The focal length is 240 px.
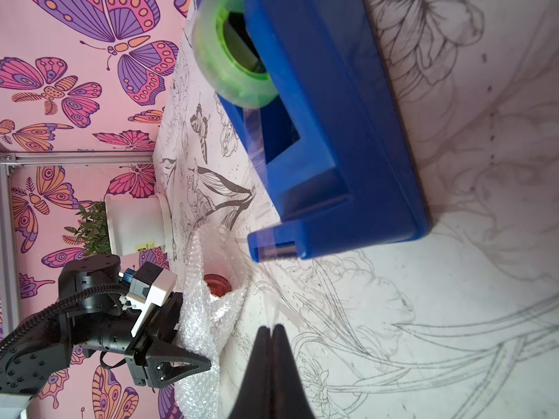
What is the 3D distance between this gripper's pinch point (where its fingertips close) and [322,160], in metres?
0.069

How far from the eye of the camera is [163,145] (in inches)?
23.55

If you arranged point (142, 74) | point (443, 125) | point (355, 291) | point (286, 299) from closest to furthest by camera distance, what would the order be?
1. point (443, 125)
2. point (355, 291)
3. point (286, 299)
4. point (142, 74)

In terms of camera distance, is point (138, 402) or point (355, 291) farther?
point (138, 402)

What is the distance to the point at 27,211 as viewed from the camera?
2.113 ft

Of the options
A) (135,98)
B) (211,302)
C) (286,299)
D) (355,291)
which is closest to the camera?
(355,291)

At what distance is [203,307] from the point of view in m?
0.252

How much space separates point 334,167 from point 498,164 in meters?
0.060

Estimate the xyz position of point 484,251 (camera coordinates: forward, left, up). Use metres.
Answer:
(0.094, -0.079, -0.015)

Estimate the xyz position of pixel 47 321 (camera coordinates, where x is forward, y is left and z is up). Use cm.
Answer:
(26.8, 27.3, -12.3)

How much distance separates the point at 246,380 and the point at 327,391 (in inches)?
5.86

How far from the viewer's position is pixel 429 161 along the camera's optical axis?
0.106m

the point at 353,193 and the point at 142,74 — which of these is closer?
the point at 353,193

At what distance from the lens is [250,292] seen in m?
0.275

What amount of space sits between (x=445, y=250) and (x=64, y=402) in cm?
96.2

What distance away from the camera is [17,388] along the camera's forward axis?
24.8cm

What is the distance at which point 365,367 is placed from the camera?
15.0 centimetres

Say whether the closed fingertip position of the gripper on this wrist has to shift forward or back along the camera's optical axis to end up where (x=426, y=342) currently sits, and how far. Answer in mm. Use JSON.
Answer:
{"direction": "forward", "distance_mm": 21}

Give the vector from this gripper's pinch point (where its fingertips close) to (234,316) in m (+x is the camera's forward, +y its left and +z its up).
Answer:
(0.187, 0.051, -0.070)

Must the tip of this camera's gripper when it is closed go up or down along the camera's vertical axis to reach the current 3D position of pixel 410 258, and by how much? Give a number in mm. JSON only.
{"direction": "up", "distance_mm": 27}

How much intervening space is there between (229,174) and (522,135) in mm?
246

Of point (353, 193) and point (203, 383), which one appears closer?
point (353, 193)

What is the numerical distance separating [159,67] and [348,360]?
55.5cm

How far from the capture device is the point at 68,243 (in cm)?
68.4

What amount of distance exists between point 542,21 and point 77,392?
1.011m

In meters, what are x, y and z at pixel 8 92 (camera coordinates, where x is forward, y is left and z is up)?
(0.441, 0.539, 0.216)

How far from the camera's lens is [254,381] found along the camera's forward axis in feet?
0.221
